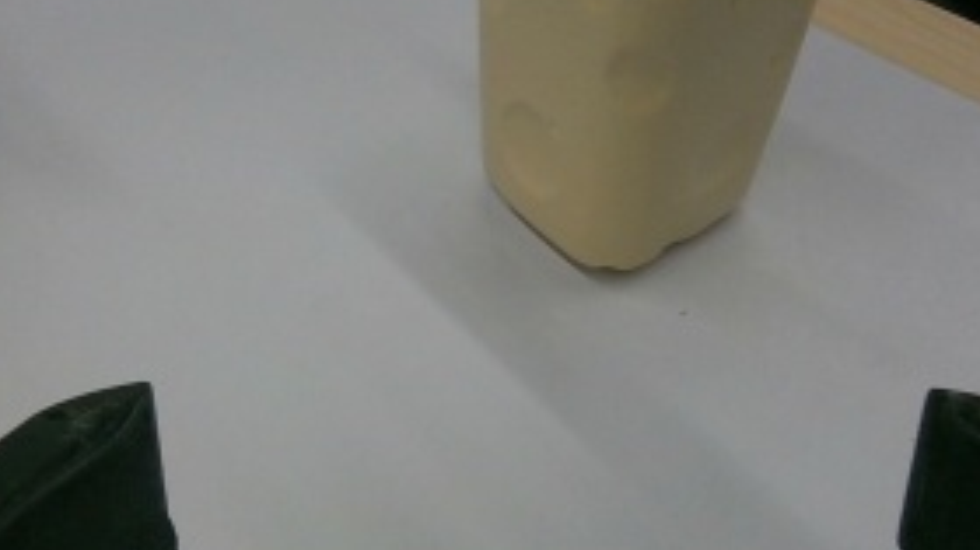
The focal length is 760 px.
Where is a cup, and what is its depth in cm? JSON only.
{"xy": [638, 92], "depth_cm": 20.4}
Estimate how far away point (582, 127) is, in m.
0.22
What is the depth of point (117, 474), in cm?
7.5
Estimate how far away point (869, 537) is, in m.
0.21
